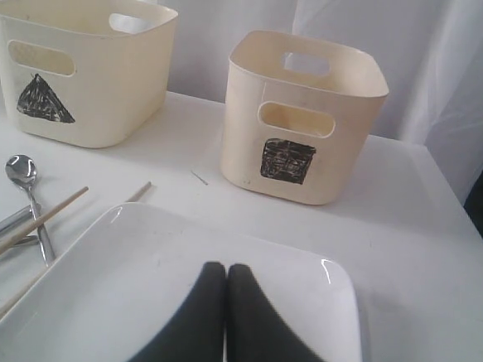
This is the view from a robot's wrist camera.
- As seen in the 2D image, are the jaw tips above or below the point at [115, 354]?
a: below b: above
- b
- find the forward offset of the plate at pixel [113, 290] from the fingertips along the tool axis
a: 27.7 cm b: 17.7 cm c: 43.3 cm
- b
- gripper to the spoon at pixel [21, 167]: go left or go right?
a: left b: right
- a
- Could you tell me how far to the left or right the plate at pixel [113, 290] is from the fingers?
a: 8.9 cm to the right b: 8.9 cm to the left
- b
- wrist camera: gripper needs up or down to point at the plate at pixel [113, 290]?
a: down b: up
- a
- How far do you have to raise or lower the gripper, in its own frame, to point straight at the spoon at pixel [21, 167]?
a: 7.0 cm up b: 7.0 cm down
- b
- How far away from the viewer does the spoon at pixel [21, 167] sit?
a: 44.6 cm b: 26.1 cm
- a
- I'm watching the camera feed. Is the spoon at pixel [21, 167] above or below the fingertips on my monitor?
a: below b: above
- b
